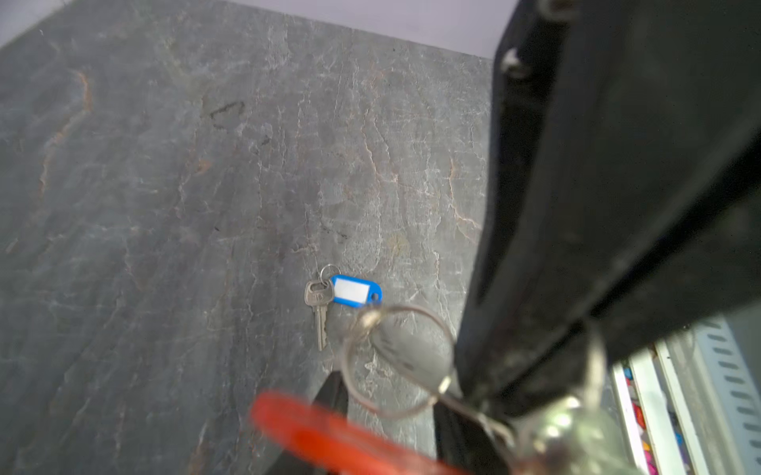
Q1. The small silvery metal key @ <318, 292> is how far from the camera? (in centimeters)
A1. The small silvery metal key @ <318, 292> sits about 22.3 centimeters away.

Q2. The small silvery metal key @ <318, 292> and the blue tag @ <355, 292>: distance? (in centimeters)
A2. They're about 3.1 centimeters apart.

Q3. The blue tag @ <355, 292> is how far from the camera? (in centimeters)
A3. Around 22.3 centimeters.

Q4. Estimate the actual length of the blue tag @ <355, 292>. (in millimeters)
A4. I'd say 41 millimeters.

